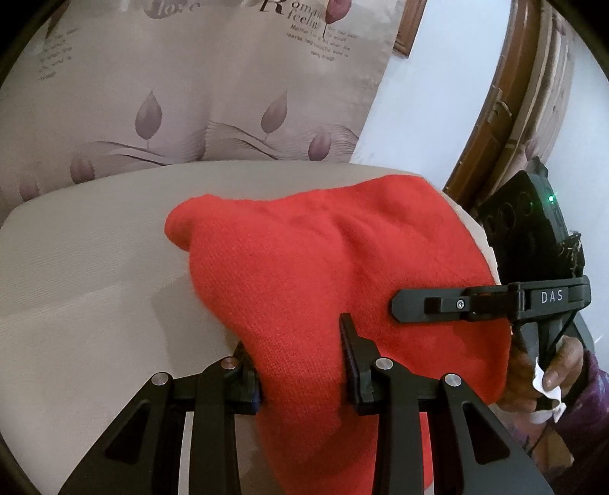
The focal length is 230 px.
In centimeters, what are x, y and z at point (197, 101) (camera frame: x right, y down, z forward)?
(-18.8, -27.2, 30.9)

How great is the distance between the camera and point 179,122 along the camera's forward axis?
0.326 metres

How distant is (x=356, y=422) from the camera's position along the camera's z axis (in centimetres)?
7.5

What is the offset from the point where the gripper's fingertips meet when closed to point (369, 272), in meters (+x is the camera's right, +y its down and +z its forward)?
(0.039, -0.026, 0.007)

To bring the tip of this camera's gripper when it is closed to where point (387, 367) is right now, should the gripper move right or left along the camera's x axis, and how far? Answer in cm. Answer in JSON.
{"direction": "right", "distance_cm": 3.0}

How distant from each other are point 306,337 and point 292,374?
0.051ft

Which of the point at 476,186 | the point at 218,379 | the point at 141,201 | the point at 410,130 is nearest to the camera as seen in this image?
the point at 218,379

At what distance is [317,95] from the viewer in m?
0.382

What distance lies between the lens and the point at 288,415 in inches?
2.86

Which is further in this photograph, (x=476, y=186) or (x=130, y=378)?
(x=476, y=186)

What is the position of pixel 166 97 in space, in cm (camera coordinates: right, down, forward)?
(-24.0, -27.6, 27.9)

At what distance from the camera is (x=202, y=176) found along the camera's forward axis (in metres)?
0.355

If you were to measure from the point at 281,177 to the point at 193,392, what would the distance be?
0.396 m

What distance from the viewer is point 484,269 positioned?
119 mm

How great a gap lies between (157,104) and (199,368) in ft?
1.351

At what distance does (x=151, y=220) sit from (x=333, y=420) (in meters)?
0.302

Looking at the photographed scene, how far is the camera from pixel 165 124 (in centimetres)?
31.6

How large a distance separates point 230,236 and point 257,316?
0.039m

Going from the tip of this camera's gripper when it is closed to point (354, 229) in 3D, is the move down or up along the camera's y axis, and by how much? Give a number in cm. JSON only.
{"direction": "up", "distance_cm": 5.3}

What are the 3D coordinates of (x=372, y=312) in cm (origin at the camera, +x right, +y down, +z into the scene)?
(3.9, 3.2, 13.0)

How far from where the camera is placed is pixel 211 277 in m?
0.094

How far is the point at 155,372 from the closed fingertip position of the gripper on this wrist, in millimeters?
135

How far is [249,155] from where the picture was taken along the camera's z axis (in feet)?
1.415

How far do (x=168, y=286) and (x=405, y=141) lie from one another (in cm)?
68.5

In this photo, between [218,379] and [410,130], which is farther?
[410,130]

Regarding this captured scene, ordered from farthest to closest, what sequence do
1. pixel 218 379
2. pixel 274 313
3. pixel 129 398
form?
1. pixel 129 398
2. pixel 274 313
3. pixel 218 379

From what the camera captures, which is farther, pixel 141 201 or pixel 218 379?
pixel 141 201
